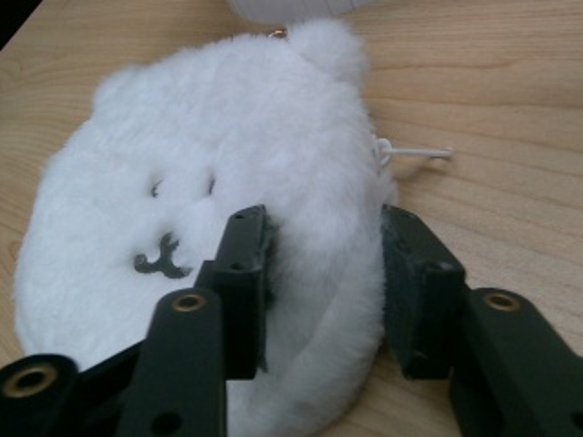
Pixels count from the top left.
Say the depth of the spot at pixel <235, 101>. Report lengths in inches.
5.3in
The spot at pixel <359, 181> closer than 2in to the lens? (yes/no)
no
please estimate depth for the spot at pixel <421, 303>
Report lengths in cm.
7.0cm
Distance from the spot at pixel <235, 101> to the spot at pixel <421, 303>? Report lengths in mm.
95mm
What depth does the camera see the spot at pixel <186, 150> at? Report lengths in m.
0.138m
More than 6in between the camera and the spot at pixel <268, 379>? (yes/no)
no
